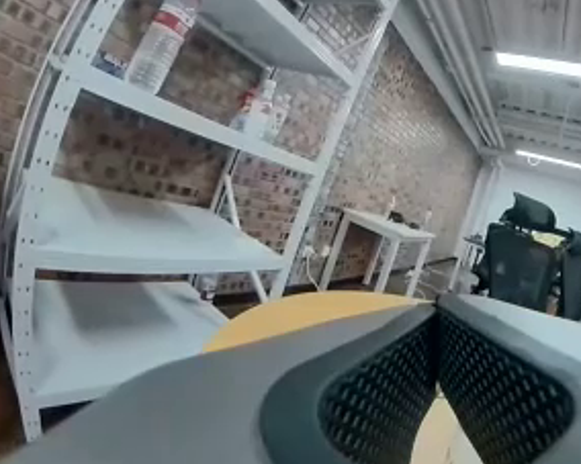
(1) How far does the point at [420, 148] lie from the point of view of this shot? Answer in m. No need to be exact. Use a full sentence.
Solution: The distance between the camera and the point at [420, 148] comes out to 3.1 m.
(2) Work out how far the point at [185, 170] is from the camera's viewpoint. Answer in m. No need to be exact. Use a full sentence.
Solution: Seen from the camera, the point at [185, 170] lies at a depth of 1.6 m.
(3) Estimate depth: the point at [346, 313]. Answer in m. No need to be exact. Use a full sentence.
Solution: From the look of it, the point at [346, 313] is 0.7 m from the camera.
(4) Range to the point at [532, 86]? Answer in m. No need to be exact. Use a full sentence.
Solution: The distance between the lens and the point at [532, 86] is 2.7 m.
